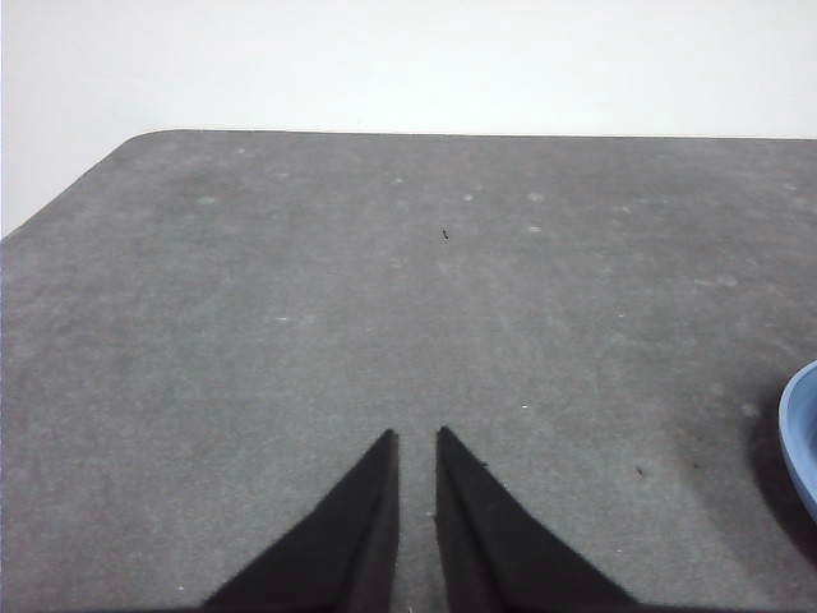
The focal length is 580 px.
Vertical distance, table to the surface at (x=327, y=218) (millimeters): 0
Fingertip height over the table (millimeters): 121
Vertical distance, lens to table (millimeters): 212
